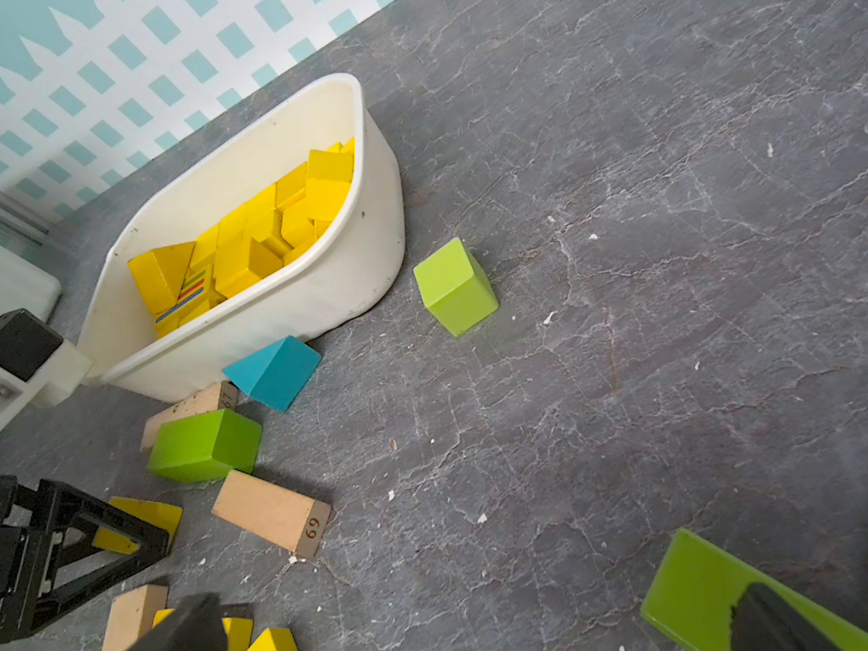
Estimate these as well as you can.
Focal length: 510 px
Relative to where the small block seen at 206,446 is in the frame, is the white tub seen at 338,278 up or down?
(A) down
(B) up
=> (B)
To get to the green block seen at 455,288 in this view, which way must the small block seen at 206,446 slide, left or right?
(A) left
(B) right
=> (B)
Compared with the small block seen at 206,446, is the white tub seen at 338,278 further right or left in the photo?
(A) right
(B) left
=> (A)
